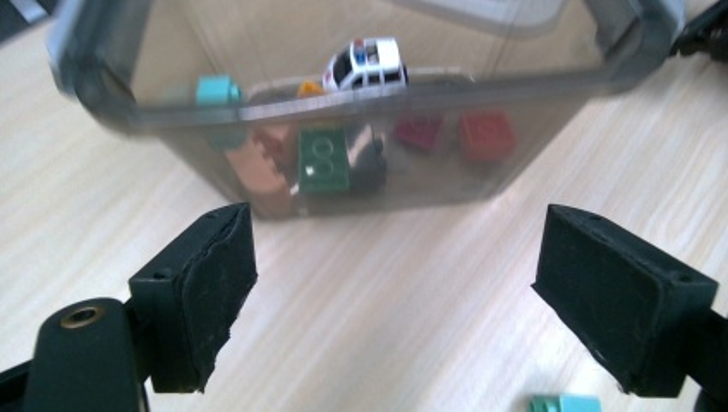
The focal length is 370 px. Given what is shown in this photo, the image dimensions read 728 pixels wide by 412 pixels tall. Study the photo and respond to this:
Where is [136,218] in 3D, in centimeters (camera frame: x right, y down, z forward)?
(-16.0, 0.9, 26.1)

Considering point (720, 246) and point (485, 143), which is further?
point (720, 246)

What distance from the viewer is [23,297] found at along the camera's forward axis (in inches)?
9.34

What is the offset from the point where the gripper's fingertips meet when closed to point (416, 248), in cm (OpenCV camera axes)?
(2.5, 2.0, 13.3)

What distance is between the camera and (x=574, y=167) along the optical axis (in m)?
0.271

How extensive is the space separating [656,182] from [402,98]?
235 mm

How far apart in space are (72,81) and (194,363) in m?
0.138

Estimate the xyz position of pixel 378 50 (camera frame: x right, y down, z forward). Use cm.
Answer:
(1.0, -11.0, 26.3)

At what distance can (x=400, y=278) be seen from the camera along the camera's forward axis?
0.779 feet

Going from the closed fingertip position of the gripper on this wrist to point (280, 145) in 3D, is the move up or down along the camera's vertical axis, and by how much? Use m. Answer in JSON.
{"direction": "up", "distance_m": 0.035}

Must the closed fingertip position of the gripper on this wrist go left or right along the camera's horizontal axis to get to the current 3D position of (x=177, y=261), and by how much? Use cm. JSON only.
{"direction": "left", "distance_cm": 4.4}

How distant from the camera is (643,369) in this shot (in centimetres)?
6.6

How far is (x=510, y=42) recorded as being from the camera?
298 millimetres

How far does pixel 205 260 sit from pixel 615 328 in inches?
3.20

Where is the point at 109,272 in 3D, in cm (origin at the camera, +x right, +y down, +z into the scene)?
(-16.8, 4.3, 24.4)

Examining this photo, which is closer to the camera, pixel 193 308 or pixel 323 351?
pixel 193 308

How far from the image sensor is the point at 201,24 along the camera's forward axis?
0.245m

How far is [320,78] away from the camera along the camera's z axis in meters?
0.313

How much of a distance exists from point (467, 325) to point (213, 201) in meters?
0.190

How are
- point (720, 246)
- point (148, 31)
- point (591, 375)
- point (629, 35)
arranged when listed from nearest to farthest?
point (629, 35), point (148, 31), point (591, 375), point (720, 246)

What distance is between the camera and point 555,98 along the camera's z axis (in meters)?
0.137

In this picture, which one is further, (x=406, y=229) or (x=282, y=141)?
(x=406, y=229)

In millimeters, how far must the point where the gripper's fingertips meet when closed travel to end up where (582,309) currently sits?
52

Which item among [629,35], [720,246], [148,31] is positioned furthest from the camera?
[720,246]

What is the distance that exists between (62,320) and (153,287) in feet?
0.048

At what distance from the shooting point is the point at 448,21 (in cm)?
34.4

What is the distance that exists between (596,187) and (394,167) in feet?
0.534
